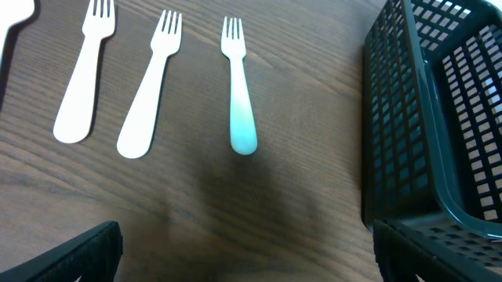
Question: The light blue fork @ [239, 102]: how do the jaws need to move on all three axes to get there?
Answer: left: 1.2 cm, up: 0.1 cm and forward: 15.6 cm

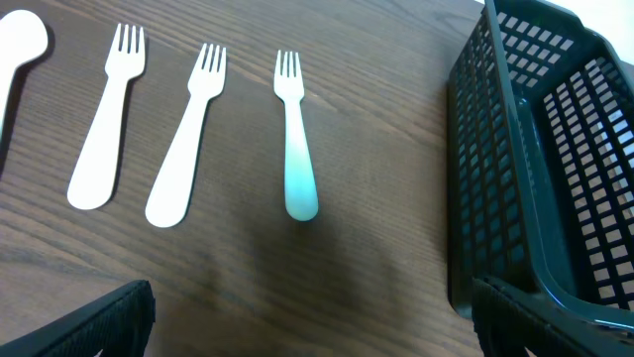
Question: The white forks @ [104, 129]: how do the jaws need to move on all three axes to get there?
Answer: left: 14.3 cm, up: 0.8 cm and forward: 13.4 cm

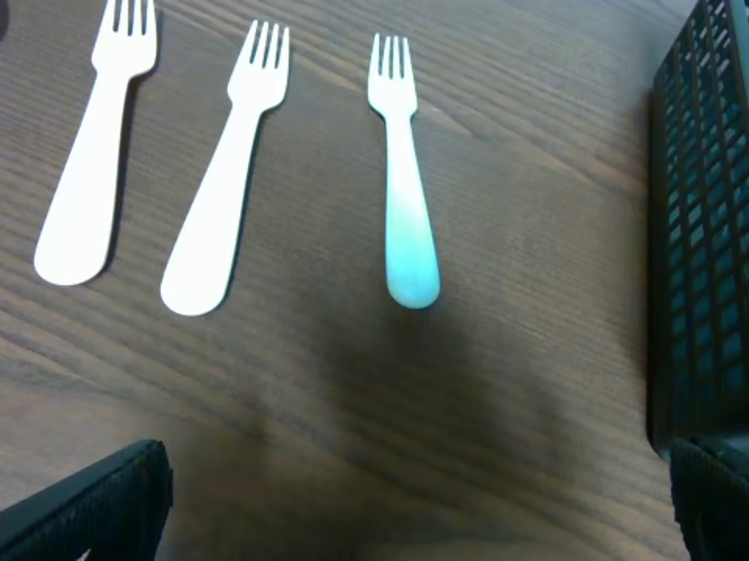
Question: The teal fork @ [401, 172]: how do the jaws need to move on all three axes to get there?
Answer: left: 1.4 cm, up: 1.2 cm and forward: 17.2 cm

